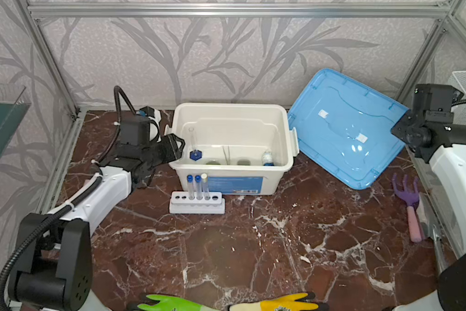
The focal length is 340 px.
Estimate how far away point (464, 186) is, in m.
0.50
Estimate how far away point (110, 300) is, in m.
0.83
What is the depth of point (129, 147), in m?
0.72
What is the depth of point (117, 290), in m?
0.85
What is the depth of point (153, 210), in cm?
99.0
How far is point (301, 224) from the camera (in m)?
0.96
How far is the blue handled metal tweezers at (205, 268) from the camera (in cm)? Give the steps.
Actual span ≈ 12.6 cm
Edge pixels: (190, 288), (220, 247)
Apparent span = √((220 - 190)² + (288 - 247)²) = 51 px
Distance = focal length · actual span / apparent span = 340 · 12.6 / 51 = 84.0 cm
